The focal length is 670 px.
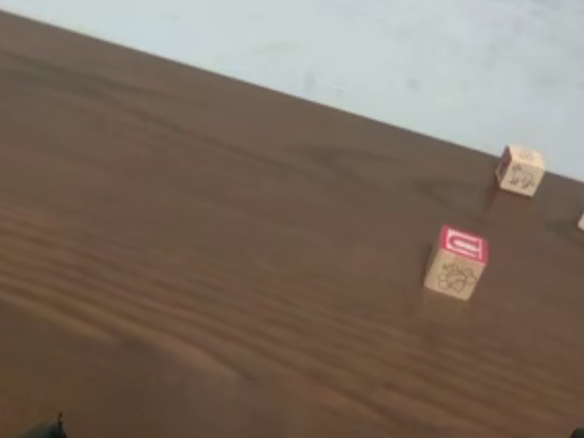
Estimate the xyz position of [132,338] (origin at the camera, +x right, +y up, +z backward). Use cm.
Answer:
(-7.6, -5.7, -32.3)

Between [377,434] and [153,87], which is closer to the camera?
[377,434]

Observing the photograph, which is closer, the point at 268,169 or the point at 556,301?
the point at 556,301

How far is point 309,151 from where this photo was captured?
1.720 feet

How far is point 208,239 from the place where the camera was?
0.401 metres

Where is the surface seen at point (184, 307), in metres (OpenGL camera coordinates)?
(-0.055, -0.046, -0.348)

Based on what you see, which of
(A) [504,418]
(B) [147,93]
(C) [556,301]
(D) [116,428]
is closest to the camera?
(D) [116,428]

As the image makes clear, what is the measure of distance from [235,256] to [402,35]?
0.278 meters

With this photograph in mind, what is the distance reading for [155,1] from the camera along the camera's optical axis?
0.587 meters

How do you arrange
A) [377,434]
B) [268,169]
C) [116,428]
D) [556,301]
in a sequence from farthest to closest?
[268,169]
[556,301]
[377,434]
[116,428]

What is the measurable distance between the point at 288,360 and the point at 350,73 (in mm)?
329

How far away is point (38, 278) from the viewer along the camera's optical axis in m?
0.342

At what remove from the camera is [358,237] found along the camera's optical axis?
0.440 meters

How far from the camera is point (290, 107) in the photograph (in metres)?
0.582

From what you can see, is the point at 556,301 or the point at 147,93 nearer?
the point at 556,301

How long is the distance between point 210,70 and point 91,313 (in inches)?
13.16

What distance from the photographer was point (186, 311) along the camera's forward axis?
0.346 meters

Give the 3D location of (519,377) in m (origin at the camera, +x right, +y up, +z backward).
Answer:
(0.125, -0.087, -0.361)

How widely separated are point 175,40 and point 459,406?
41.4 centimetres

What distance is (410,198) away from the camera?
498 millimetres

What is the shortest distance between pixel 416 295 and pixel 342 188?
0.386 ft

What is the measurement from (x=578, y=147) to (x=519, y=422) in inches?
13.18

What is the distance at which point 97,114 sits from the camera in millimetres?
496
